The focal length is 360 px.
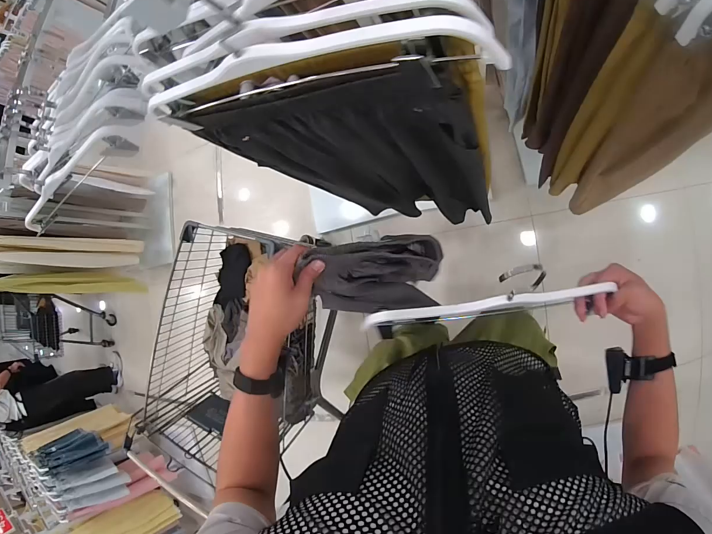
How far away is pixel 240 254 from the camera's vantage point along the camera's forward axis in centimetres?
117.3

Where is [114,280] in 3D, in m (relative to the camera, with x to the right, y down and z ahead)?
(-1.290, 0.094, 1.615)

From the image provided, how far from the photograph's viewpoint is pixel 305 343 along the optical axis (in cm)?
110.7

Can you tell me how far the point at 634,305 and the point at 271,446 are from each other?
541 mm

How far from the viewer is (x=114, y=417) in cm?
179.5

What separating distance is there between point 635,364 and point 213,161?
2.05 meters

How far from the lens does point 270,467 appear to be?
1.448 feet

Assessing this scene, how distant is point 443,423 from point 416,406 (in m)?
0.04

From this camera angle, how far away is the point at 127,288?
170.0 cm

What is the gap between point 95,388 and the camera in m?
2.21

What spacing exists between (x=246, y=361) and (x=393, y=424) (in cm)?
20.7

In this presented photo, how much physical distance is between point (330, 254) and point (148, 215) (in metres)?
2.13

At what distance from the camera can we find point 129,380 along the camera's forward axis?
2232mm

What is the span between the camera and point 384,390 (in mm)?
431

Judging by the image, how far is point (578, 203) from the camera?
86.6cm

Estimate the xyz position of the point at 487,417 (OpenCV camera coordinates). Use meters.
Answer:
(0.124, 0.148, 0.312)

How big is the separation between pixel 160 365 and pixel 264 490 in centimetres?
78.2

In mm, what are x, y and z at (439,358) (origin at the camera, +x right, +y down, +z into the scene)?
(103, 116, 435)
